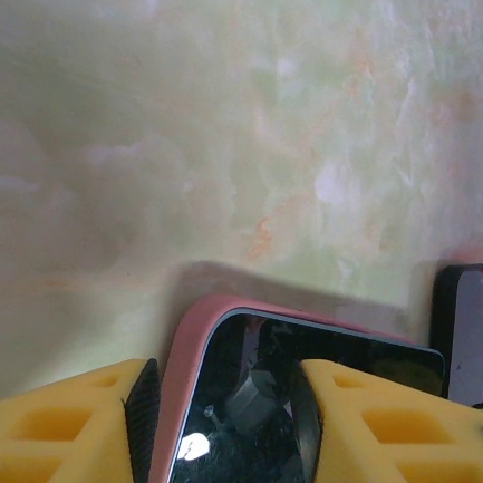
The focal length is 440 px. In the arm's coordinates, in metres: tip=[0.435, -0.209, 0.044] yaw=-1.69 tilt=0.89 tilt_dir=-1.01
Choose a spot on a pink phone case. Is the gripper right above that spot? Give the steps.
Pink phone case: at (184, 360)
Where the gripper would land: (152, 328)
Error right in the image ≈ 0.005 m
Error up in the image ≈ -0.008 m
Image right, in the arm's axes = (cos(yaw), sin(yaw)) = (cos(-1.69), sin(-1.69)) = (-0.119, -0.993)
Image up, in the arm's axes = (-sin(yaw), cos(yaw)) = (0.993, -0.119)
Move = error right × image right + error up × image up = 0.005 × (-0.119, -0.993) + (-0.008) × (0.993, -0.119) = (-0.009, -0.004) m
New position = tip + move = (0.435, -0.209) + (-0.009, -0.004) = (0.426, -0.213) m
Length of the move = √((-0.009)² + (-0.004)²) = 0.010 m
Lined up (within 0.02 m)? 0.010 < 0.02, so yes
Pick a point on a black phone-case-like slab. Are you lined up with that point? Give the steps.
Black phone-case-like slab: at (466, 328)
Where the gripper would land: (152, 328)
Error right in the image ≈ 0.206 m
Error up in the image ≈ -0.034 m
Image right, in the arm's axes = (cos(yaw), sin(yaw)) = (cos(-1.69), sin(-1.69)) = (-0.119, -0.993)
Image up, in the arm's axes = (-sin(yaw), cos(yaw)) = (0.993, -0.119)
Move = error right × image right + error up × image up = 0.206 × (-0.119, -0.993) + (-0.034) × (0.993, -0.119) = (-0.058, -0.201) m
New position = tip + move = (0.435, -0.209) + (-0.058, -0.201) = (0.377, -0.410) m
Length of the move = √((-0.058)² + (-0.201)²) = 0.209 m
Lined up (within 0.02 m)? 0.209 ≥ 0.02, so no
